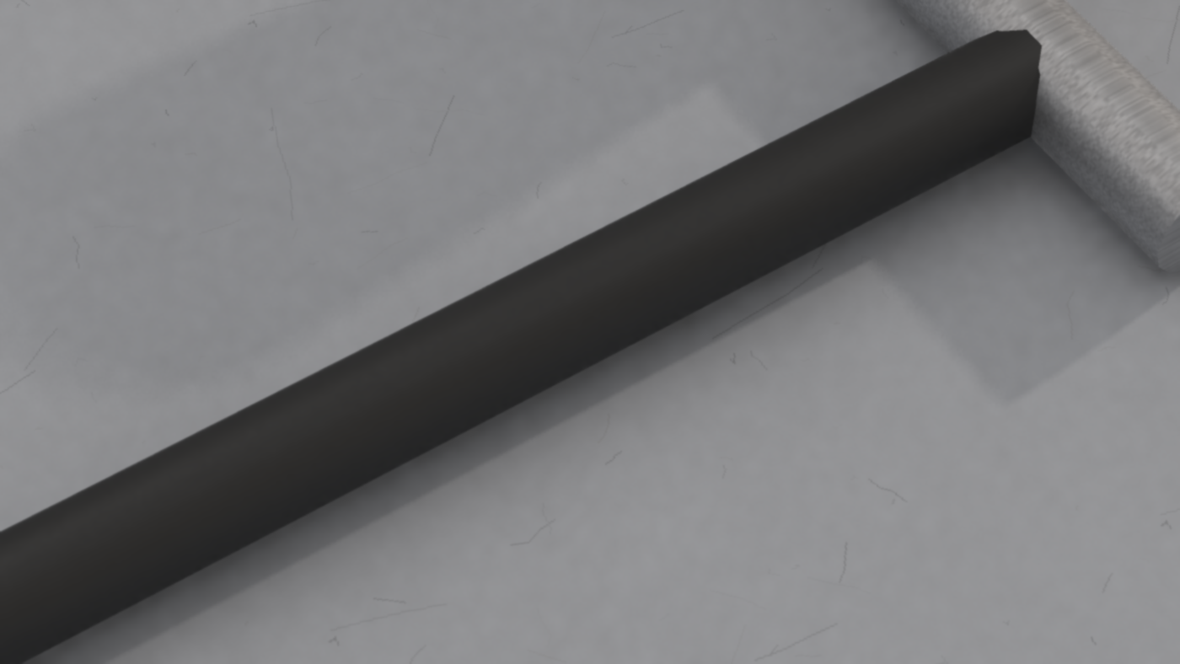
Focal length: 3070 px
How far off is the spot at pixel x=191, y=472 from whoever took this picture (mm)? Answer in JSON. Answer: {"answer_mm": 601}
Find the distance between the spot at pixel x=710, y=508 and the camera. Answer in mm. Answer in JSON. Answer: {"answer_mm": 626}
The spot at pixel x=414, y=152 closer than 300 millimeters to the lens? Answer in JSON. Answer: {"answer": false}
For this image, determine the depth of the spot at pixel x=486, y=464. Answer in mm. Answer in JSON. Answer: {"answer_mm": 633}
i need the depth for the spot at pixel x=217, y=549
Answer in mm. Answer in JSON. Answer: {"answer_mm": 604}
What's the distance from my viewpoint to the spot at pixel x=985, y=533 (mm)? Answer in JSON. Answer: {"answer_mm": 622}
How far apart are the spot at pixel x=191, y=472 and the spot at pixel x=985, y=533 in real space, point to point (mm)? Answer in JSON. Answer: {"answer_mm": 160}
